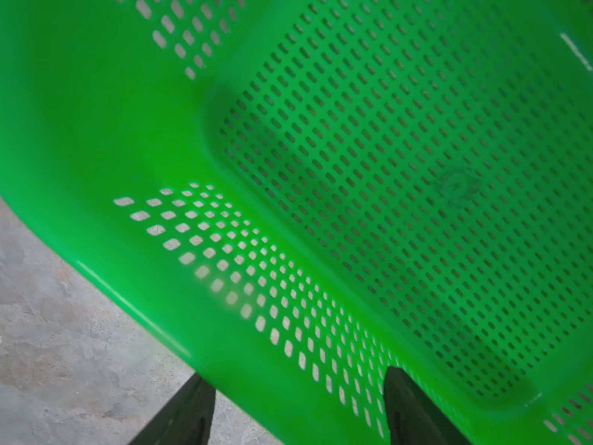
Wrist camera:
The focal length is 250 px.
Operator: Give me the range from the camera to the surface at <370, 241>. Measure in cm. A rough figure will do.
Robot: 17 cm
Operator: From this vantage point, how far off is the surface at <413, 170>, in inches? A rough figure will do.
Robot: 6 in
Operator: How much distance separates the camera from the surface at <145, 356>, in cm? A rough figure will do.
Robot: 19 cm
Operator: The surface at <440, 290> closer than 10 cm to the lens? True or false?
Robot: False
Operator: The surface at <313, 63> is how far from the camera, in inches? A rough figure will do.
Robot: 6 in
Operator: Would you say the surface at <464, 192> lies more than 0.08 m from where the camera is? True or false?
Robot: True
